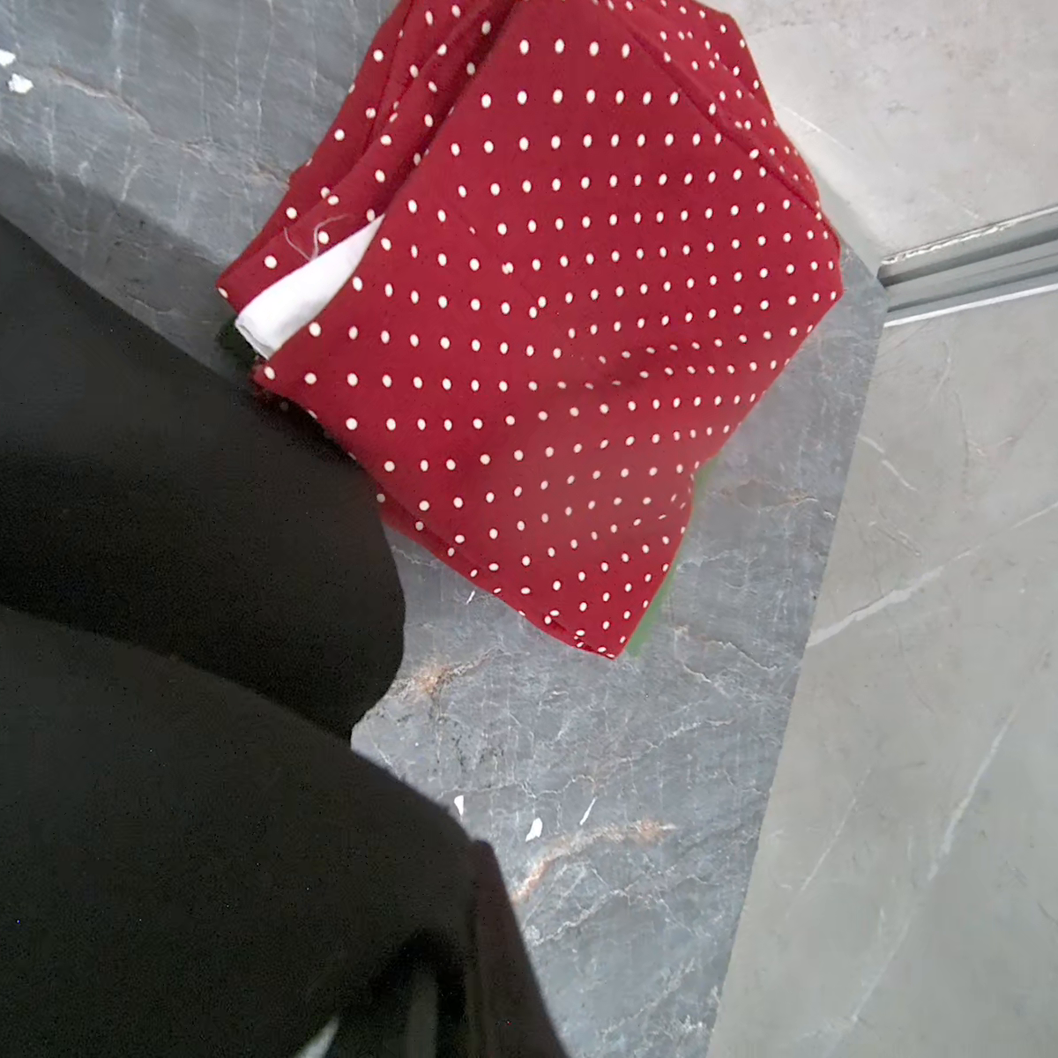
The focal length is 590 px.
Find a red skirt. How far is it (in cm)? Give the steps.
Position in the image: (551, 303)
Endpoints: (330, 128), (758, 403)
Apparent size = √((758 − 330)² + (403 − 128)²) = 509 px
Real size ≈ 19.3 cm
Depth = focal length × real size ÷ apparent size = 590 × 19.3 ÷ 509 = 22.4 cm
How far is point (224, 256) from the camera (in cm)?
20.4
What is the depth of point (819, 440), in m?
0.39
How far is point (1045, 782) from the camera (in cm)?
32.4
